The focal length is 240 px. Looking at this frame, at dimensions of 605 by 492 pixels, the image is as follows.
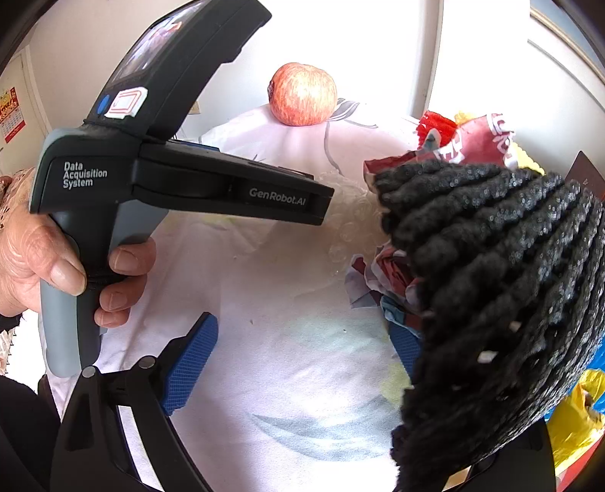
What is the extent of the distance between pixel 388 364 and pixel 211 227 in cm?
14.3

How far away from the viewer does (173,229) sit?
0.160 metres

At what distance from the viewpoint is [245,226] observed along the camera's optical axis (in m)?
0.159

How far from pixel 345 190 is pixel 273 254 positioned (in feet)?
0.253

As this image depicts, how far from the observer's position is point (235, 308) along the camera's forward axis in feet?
0.405

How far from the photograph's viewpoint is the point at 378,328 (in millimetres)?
115

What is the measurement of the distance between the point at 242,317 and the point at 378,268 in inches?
2.98

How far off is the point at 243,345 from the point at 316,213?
0.076 metres

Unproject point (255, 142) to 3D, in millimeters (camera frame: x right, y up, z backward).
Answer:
(-50, 109, -228)

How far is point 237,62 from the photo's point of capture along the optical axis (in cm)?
71.2

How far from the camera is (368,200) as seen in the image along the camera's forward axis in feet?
0.549

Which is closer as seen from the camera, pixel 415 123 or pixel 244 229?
pixel 244 229

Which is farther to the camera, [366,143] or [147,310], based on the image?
[366,143]

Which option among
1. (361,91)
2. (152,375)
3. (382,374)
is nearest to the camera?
(152,375)

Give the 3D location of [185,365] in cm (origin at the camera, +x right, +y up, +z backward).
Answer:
(-4.6, -4.6, -7.5)

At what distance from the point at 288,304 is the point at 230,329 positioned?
0.034 meters

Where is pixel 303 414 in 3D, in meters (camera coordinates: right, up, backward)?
(0.000, -0.079, -0.090)

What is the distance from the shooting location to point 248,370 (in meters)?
0.103

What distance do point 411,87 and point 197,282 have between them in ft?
2.809

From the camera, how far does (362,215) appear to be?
160 mm

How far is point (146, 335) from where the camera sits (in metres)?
0.111

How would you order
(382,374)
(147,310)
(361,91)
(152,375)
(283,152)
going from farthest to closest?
(361,91)
(283,152)
(147,310)
(382,374)
(152,375)

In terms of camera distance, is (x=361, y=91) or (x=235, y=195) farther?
(x=361, y=91)
